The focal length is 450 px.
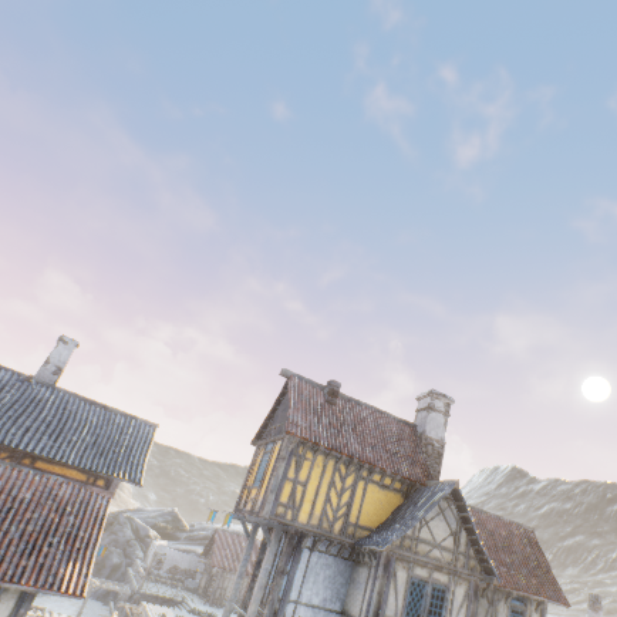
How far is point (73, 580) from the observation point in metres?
14.7

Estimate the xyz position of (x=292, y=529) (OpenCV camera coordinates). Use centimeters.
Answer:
(-50, 843, 1675)

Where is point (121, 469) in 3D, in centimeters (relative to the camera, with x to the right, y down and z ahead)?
(-821, 746, 2125)

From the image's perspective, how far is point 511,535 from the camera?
1972 cm

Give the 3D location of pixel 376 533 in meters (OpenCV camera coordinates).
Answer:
(2.66, 8.72, 16.63)

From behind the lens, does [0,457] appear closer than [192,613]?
Yes

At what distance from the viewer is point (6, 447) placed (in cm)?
1949

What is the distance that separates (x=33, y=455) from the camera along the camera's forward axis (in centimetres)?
1983

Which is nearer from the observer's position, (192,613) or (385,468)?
(385,468)

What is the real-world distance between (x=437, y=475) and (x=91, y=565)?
14031mm

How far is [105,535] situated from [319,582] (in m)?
47.0

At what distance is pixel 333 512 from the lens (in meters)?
16.8

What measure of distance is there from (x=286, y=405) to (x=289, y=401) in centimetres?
104

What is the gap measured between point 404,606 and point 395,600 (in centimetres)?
37

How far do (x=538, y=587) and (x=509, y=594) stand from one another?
1595 mm

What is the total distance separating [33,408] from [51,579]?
8.82m

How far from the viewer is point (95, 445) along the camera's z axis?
2163 cm

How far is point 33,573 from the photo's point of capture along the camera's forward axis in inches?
563

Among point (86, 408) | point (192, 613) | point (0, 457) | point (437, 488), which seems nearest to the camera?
point (437, 488)

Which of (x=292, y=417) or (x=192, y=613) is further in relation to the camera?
(x=192, y=613)

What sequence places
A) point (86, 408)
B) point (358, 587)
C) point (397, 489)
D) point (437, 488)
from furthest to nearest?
point (86, 408) → point (397, 489) → point (437, 488) → point (358, 587)

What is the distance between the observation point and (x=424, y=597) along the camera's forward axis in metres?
15.0

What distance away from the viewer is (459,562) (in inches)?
626
